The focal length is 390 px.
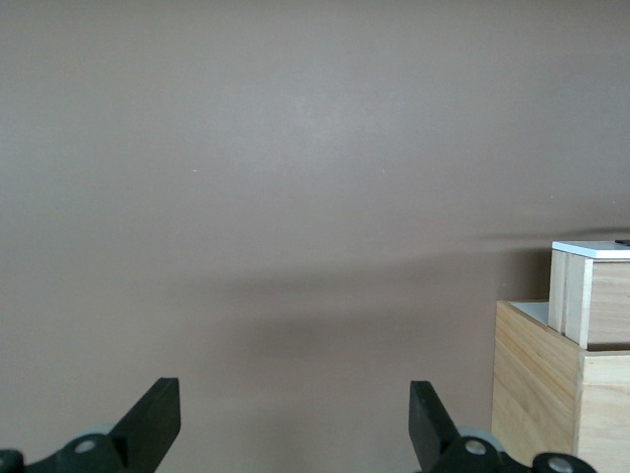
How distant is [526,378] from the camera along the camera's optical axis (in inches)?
20.39

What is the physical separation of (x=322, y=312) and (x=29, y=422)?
0.501 meters

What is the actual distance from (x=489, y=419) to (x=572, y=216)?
0.349 metres

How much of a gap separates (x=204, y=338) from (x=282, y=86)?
15.61 inches

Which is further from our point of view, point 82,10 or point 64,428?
point 64,428

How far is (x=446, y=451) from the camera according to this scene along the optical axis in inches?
4.13

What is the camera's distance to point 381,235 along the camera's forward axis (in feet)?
1.932

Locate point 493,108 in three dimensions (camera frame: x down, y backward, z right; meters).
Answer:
(-0.187, -0.565, 0.261)

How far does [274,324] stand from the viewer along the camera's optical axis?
60.5cm

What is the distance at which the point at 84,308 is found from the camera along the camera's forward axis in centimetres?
60.3

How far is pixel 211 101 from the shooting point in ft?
1.848

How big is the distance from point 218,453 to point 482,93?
695 millimetres

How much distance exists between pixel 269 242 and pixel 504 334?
1.256ft

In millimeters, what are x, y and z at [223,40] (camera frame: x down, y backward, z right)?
(-276, -552, -129)

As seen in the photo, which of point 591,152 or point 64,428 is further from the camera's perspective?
point 64,428

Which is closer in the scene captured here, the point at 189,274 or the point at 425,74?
the point at 425,74

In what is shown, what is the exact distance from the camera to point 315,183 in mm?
578

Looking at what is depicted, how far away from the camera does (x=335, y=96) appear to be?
56.2 centimetres

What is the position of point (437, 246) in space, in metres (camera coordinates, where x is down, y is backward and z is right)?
(0.016, -0.592, 0.187)

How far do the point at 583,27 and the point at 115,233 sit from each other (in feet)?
2.446

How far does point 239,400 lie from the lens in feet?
2.034
